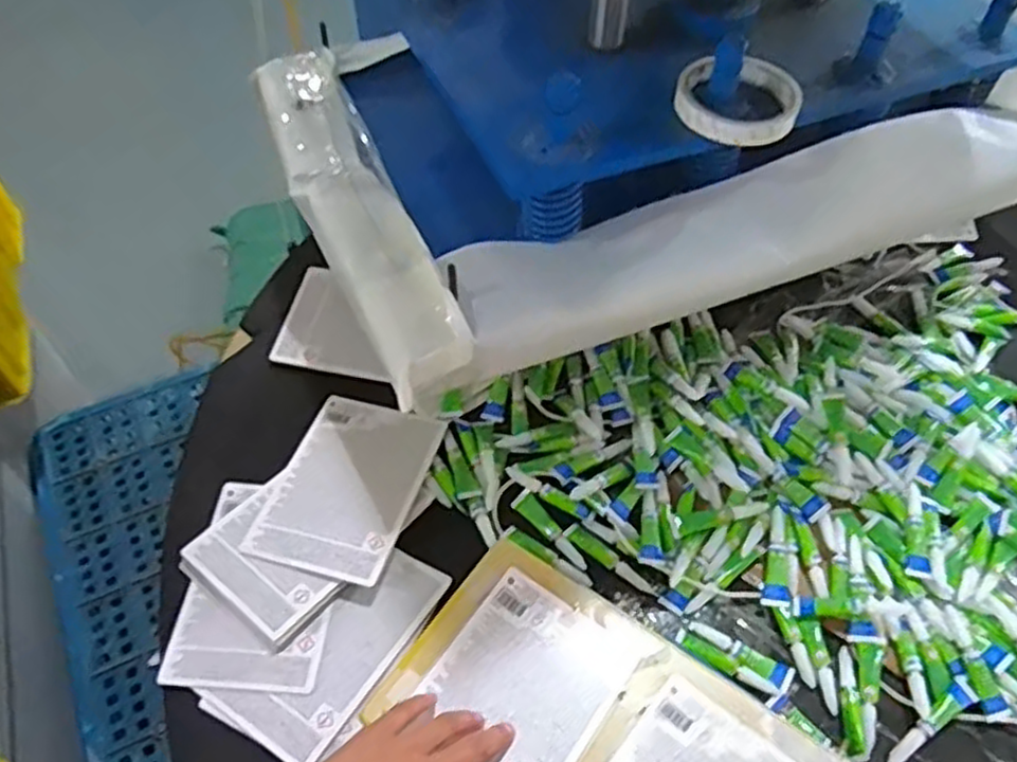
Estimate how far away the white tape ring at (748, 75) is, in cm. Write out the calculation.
Opposite edges: (673, 101), (802, 101)
Actual size ≈ 9.6 cm
Size in the image = 802 - 673 = 129 px
Focal length ≈ 770 px
Distance from the camera = focal length × actual size / size in the image = 770 × 9.6 / 129 = 57.3 cm
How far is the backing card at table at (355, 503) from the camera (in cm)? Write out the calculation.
Opposite edges: (388, 408), (309, 573)
Actual size ≈ 15.3 cm
Size in the image = √((388 - 309)² + (573 - 408)²) = 183 px
Distance from the camera = focal length × actual size / size in the image = 770 × 15.3 / 183 = 64.4 cm
